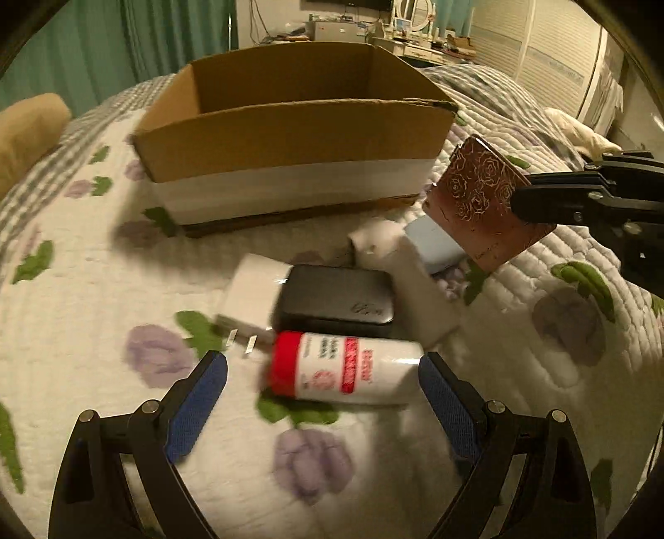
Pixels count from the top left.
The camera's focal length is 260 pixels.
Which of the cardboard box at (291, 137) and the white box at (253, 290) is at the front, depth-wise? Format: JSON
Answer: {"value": "cardboard box"}
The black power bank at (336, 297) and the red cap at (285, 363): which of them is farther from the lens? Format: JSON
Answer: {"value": "black power bank"}
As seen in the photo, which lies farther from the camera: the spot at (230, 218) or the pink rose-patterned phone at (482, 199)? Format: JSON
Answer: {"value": "spot at (230, 218)"}
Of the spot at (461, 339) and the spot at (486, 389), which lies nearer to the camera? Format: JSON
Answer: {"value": "spot at (486, 389)"}
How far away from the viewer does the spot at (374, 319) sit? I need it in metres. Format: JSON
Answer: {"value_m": 0.136}
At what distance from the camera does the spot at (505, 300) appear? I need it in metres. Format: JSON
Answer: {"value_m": 0.125}
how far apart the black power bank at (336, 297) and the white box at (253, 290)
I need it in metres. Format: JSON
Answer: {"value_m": 0.054}
